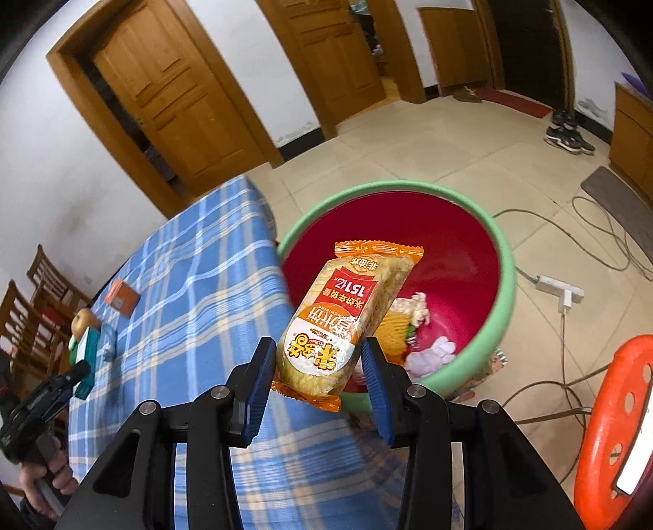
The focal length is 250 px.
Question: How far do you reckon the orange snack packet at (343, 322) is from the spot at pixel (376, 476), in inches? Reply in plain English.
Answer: 6.5 inches or so.

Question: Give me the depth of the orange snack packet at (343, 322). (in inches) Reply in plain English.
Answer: It's about 4.5 inches away.

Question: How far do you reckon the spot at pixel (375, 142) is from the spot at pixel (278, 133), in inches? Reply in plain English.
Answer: Estimated: 26.3 inches.

